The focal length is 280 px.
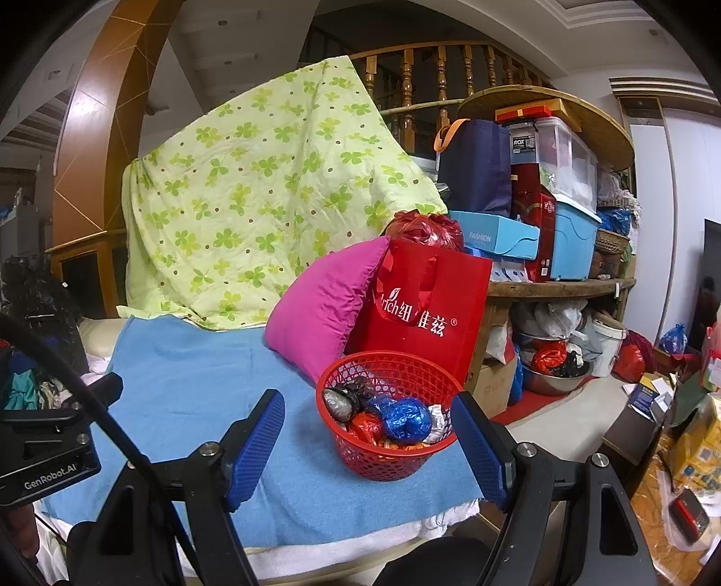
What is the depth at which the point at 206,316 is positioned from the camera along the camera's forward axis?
103.3 cm

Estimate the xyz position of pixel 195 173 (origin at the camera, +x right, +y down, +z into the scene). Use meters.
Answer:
(-0.824, -0.700, 1.026)

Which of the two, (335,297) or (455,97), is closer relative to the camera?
(335,297)

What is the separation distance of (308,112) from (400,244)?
105.9 centimetres

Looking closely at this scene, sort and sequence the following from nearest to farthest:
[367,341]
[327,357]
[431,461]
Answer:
1. [431,461]
2. [327,357]
3. [367,341]

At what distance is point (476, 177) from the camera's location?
2.552ft

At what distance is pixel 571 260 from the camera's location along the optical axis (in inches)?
36.55

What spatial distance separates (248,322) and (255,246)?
1.259ft

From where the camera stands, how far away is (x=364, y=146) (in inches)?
38.49

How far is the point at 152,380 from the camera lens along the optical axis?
0.603 m

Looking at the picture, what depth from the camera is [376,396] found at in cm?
44.9

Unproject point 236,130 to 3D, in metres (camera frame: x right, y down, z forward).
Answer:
(-0.639, -0.933, 1.038)

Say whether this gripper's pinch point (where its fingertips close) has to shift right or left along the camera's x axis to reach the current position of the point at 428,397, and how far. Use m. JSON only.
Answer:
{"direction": "right", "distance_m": 0.128}

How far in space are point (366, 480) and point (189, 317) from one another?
0.893 m

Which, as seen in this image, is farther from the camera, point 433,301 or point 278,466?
point 433,301

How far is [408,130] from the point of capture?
1394 millimetres

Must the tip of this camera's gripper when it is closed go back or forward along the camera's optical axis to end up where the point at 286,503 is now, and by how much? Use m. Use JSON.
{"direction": "forward", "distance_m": 0.220}

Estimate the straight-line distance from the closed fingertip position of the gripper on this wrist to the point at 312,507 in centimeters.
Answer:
35.9

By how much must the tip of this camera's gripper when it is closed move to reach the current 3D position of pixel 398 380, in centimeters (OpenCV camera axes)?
(7.0, 9.5, 42.3)

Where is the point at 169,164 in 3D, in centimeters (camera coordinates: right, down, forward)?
(-97.7, -75.9, 96.1)

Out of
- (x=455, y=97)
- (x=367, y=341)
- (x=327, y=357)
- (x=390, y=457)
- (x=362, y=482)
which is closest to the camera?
(x=390, y=457)

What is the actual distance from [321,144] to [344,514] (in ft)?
4.083

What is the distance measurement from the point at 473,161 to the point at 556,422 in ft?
4.130

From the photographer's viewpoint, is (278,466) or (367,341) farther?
(367,341)

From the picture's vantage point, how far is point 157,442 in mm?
406

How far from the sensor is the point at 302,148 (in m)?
1.136

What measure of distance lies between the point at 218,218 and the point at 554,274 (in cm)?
149.6
